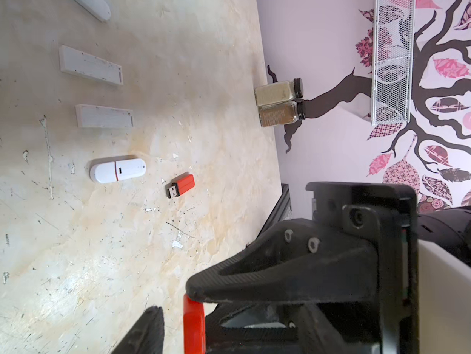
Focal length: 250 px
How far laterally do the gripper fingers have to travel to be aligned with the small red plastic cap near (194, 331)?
Left by 13 millimetres.
